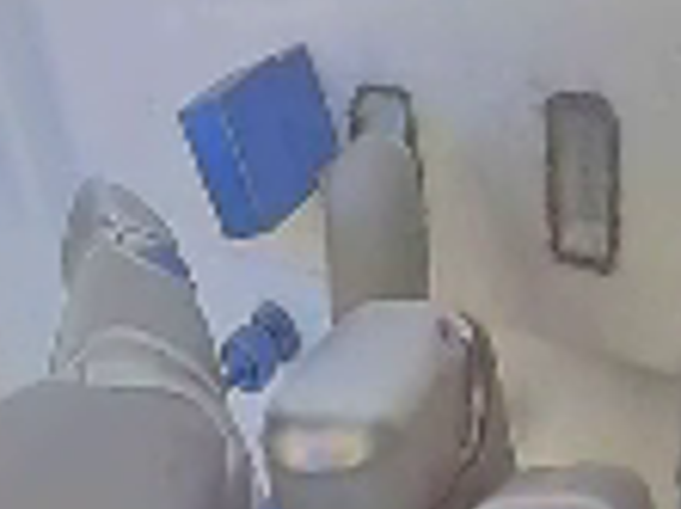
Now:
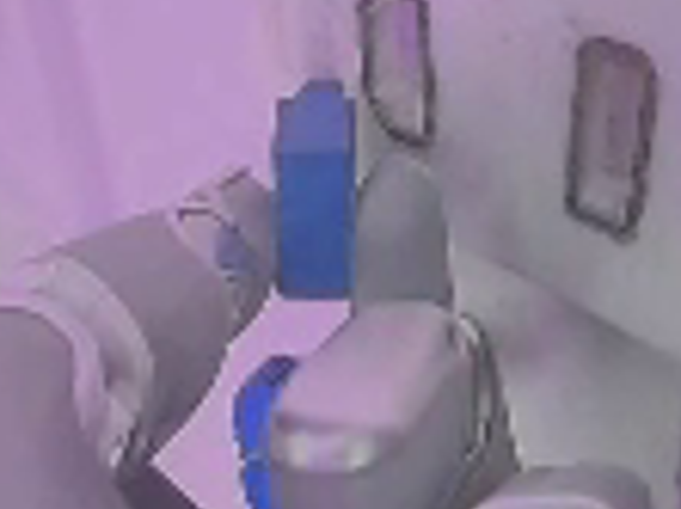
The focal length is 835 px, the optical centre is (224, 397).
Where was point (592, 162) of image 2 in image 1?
[569, 209]
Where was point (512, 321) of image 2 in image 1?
[509, 371]
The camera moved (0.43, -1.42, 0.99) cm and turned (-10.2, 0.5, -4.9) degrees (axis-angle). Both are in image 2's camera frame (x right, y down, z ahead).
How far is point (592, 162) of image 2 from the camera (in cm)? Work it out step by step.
Same point in image 1: (569, 209)
Lens distortion: too large to triangulate
Depth ≈ 11.0 cm
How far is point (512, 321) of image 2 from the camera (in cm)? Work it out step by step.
Same point in image 1: (509, 371)
Lens distortion: too large to triangulate
Depth ≈ 15.1 cm
